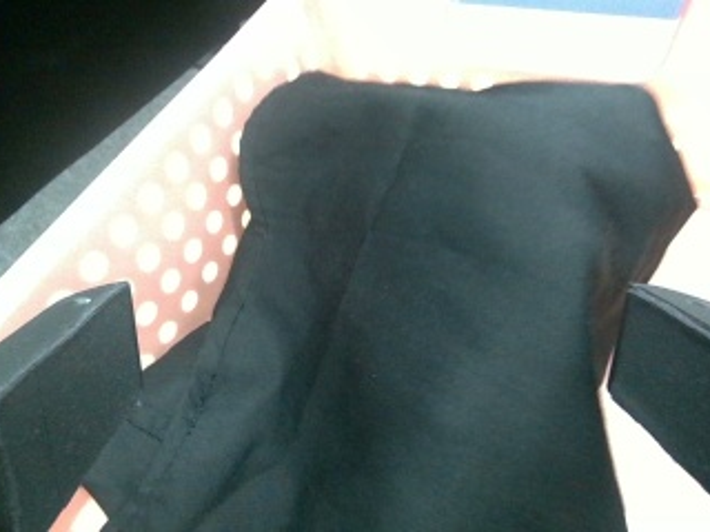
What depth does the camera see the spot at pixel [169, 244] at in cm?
17.6 cm
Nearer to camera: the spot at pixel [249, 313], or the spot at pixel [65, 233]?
the spot at pixel [65, 233]
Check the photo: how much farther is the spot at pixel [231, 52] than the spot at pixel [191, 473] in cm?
3.3 cm
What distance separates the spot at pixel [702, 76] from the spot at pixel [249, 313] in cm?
17.7 cm
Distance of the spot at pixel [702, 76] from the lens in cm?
17.0 cm
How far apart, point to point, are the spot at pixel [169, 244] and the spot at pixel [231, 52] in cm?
7.6 cm
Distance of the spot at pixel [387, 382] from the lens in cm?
11.6 cm
